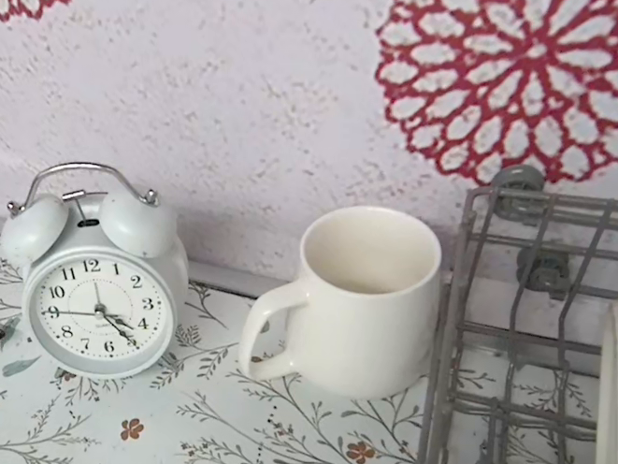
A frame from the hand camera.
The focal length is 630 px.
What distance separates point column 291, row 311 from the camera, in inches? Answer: 16.4 in
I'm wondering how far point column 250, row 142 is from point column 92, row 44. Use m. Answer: 0.139 m
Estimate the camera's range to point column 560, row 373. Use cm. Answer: 46.2 cm
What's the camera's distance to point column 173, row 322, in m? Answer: 0.395 m
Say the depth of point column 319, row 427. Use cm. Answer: 41.6 cm
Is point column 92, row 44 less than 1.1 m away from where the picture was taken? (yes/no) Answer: yes
